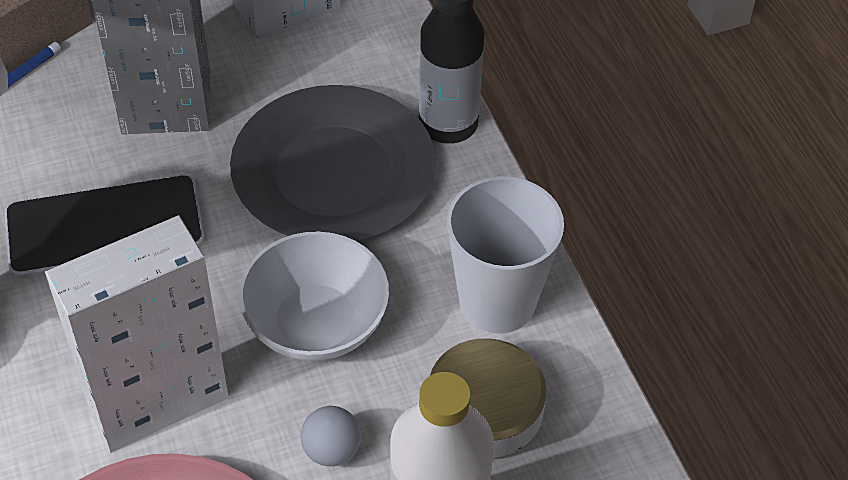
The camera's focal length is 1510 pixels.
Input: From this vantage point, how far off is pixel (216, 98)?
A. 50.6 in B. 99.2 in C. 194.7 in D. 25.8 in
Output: A
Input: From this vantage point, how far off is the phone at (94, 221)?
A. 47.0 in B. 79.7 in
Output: A
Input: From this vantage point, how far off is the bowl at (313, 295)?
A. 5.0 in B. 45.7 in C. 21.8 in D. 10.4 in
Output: B
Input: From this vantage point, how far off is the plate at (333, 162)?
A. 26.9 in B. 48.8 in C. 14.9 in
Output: B
